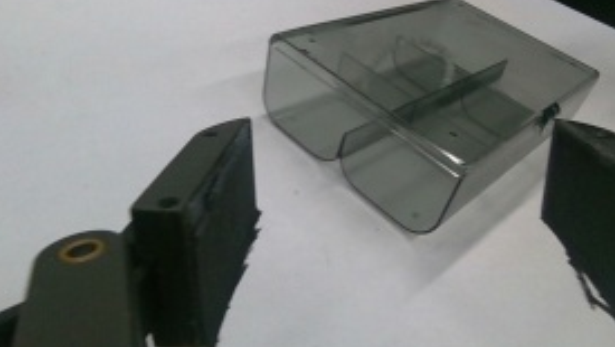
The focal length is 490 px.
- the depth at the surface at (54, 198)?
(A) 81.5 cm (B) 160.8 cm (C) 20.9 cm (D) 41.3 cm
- (C) 20.9 cm
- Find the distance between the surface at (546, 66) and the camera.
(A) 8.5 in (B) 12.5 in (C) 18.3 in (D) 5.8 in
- (B) 12.5 in
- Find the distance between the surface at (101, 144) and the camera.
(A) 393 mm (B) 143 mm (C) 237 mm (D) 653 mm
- (C) 237 mm
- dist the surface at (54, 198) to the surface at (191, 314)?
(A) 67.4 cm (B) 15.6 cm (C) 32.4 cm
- (B) 15.6 cm
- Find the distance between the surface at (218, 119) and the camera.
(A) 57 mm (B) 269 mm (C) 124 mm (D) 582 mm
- (B) 269 mm
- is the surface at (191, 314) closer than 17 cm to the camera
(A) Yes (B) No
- (A) Yes
